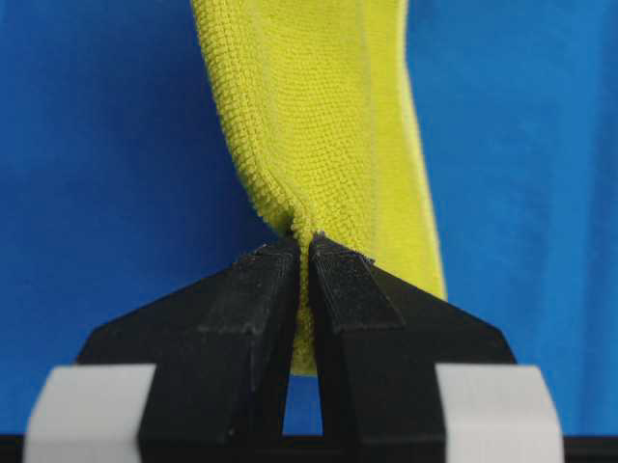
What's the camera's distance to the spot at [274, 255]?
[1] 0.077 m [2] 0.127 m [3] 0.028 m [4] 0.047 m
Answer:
[2]
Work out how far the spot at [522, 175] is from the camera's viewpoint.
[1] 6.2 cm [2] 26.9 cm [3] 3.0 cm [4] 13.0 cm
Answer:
[2]
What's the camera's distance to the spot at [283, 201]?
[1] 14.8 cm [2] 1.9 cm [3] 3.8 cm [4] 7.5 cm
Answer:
[1]
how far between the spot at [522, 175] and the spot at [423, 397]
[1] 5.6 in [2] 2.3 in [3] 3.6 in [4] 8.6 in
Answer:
[4]
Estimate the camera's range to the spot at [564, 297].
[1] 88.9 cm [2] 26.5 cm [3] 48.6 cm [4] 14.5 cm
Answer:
[2]
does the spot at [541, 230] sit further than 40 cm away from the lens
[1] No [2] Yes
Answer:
[1]
